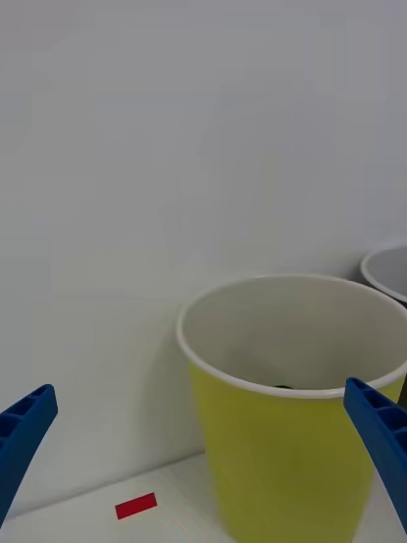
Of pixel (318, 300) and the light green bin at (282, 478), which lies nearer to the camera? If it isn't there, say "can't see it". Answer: The light green bin at (282, 478)
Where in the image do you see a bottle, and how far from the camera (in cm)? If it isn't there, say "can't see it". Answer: can't see it
